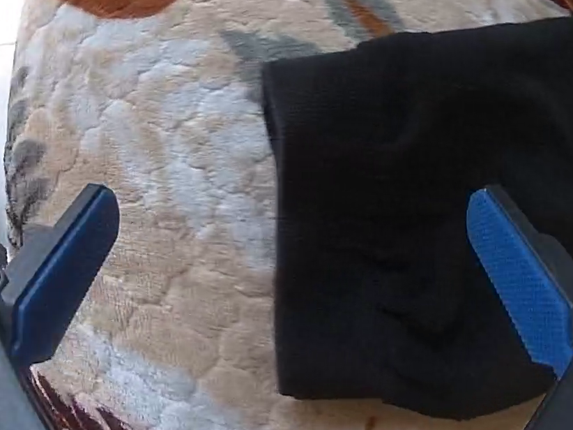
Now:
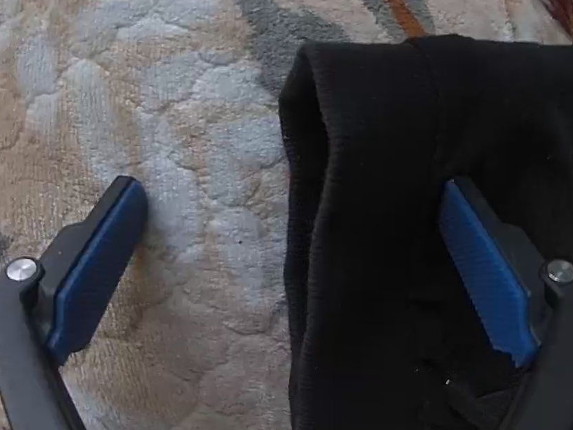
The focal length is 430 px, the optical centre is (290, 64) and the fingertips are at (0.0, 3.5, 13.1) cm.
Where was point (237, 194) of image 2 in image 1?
[237, 183]
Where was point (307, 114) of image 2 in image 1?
[270, 116]
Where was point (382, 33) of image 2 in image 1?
[352, 42]
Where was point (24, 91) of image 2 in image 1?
[77, 128]
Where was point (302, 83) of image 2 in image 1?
[264, 93]
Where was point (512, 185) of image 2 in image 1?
[496, 156]
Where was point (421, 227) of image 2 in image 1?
[378, 194]
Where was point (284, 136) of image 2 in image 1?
[268, 136]
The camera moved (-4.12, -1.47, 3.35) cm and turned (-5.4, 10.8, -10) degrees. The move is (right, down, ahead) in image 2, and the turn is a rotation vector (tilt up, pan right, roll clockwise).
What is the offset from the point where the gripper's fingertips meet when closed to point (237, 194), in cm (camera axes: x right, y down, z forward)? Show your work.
In image 1: (237, 183)
Lens distortion: small
Corrected for the turn = (237, 183) rotated by (5.4, -10.8, 10) degrees = (137, 127)
Shift in x = 137 - 237 = -100 px
Pixels from centre = 137 - 290 = -153 px
Depth = (focal length × move right - pixels from centre × move ahead) / shift = (430 × (-4.12) - (-153) × 3.35) / (-100) = (-1771.6 - (-512.55)) / (-100) = -1259.05 / (-100) = 12.6 cm
Right of the camera ≈ -1.6 cm
Down from the camera ≈ 4.0 cm
Offset = (right, down, depth) - fingertips = (-1.6, 4.0, 12.6) - (0.0, 3.5, 13.1) = (-1.6, 0.5, -0.5) cm
If I closed now, would that point be between the fingertips? yes
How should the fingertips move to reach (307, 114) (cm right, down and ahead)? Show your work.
In image 1: (270, 116)
Lens distortion: small
Corrected for the turn = (270, 116) rotated by (5.4, -10.8, 10) degrees = (182, 65)
Shift in x = 182 - 307 = -125 px
Pixels from centre = 182 - 290 = -108 px
Depth = (focal length × move right - pixels from centre × move ahead) / shift = (430 × (-4.12) - (-108) × 3.35) / (-125) = (-1771.6 - (-361.8)) / (-125) = -1409.8 / (-125) = 11.3 cm
Right of the camera = (x - centre x) × depth / focal length = (307 - 290) × 11.3 / 430 = 0.4 cm
Down from the camera = (y - centre y) × depth / focal length = (114 - 64) × 11.3 / 430 = 1.3 cm
Offset = (right, down, depth) - fingertips = (0.4, 1.3, 11.3) - (0.0, 3.5, 13.1) = (0.4, -2.2, -1.8) cm
If I closed now, would that point be between the fingertips? no
